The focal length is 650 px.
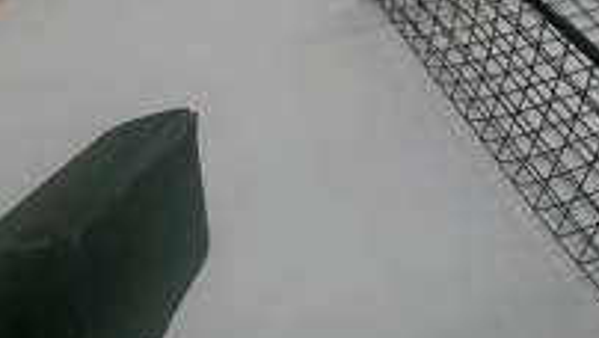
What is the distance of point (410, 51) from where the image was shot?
306mm

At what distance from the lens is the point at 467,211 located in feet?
0.769

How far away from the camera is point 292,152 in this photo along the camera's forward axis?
26.4 centimetres

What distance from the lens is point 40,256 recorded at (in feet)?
0.230

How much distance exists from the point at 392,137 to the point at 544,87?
0.078m

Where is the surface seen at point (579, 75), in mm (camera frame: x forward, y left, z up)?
(287, -132, 44)

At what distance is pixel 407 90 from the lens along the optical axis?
28.6cm

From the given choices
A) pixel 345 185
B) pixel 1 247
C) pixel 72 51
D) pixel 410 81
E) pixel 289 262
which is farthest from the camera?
pixel 72 51

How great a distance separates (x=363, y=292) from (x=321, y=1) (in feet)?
0.594

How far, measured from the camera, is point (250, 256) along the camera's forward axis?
230 mm

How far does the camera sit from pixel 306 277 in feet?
0.727

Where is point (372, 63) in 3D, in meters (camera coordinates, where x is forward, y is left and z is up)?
(0.302, -0.035, 0.050)

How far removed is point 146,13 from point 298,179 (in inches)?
5.65

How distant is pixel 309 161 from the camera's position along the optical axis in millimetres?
260

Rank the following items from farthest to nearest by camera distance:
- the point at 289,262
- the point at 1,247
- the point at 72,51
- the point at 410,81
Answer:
the point at 72,51 → the point at 410,81 → the point at 289,262 → the point at 1,247

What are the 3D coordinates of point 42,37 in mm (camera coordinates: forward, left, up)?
(335, 121, 64)

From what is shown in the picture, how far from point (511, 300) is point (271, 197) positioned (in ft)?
0.317

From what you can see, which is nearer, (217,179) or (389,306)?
(389,306)

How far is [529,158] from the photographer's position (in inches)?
9.85

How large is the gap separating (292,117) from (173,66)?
6.8 centimetres

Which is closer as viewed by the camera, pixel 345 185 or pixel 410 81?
pixel 345 185

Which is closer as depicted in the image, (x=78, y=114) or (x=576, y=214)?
(x=576, y=214)

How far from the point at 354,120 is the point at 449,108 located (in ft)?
0.138
